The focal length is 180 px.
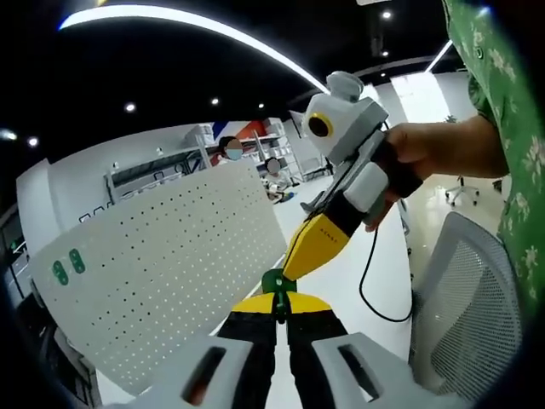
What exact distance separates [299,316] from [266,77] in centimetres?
412.8

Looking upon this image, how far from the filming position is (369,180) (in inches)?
4.20

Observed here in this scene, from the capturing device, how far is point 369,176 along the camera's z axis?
0.349ft

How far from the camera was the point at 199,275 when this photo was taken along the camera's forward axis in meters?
0.369

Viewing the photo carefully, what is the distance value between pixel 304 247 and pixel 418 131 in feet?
0.488

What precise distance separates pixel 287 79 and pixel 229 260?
4.341 metres

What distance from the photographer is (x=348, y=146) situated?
15.2 cm

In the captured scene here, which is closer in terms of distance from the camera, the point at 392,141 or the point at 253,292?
the point at 392,141

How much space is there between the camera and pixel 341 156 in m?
0.169

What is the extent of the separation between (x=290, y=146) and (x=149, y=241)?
5.008m

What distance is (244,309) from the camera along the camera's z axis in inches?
3.19

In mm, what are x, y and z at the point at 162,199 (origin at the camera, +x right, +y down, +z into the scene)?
(-247, -18, 329)

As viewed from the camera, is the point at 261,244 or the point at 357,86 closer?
the point at 357,86

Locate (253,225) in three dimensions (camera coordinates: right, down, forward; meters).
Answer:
(-0.073, 0.051, 0.543)

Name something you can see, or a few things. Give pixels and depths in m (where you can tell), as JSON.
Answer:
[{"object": "grey mesh chair", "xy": [468, 307]}, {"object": "white perforated mounting plate", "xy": [165, 273], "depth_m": 0.305}]

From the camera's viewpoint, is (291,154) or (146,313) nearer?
(146,313)

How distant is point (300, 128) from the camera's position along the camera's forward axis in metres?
1.929

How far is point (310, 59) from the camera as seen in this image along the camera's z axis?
268.6 centimetres
